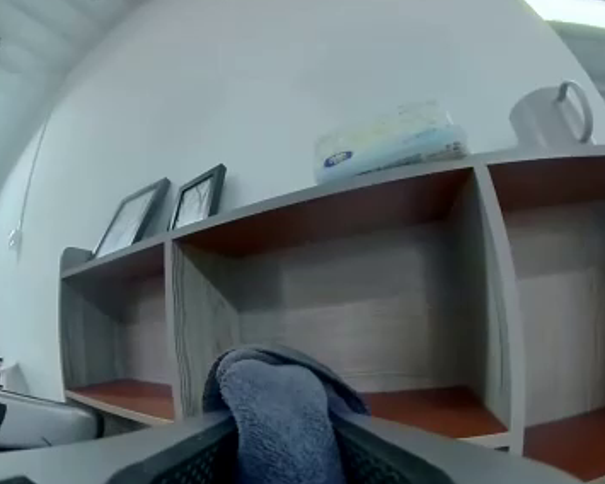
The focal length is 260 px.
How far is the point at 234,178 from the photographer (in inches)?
16.98

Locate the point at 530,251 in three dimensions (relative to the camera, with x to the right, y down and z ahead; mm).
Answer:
(284, 2, 265)

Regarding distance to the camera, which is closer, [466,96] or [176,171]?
[466,96]

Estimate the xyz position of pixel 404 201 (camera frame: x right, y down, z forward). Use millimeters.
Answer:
(100, -41, 248)

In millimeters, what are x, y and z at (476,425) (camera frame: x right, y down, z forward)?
(143, 141, 153)

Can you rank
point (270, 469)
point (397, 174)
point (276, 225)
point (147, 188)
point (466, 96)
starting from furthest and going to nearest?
point (147, 188)
point (466, 96)
point (276, 225)
point (397, 174)
point (270, 469)

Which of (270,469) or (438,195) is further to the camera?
(438,195)

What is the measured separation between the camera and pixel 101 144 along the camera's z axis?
67.2 centimetres

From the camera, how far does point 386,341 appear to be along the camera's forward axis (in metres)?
0.292

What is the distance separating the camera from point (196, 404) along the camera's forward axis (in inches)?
9.41

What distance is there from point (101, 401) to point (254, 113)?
540mm

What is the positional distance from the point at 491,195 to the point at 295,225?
0.621ft

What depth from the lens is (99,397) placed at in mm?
281

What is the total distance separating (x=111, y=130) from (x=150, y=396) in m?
0.774

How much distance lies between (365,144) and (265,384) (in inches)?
7.98

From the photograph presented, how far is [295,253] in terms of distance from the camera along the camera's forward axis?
0.364 meters

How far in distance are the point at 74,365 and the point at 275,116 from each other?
0.575 metres

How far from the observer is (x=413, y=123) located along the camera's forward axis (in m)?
0.203

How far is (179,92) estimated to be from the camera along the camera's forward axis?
571mm

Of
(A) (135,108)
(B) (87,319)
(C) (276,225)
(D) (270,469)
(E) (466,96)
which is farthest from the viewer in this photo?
(A) (135,108)

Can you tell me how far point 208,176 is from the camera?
16.77 inches

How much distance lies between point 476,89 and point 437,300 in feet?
1.051

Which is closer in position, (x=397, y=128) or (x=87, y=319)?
(x=397, y=128)
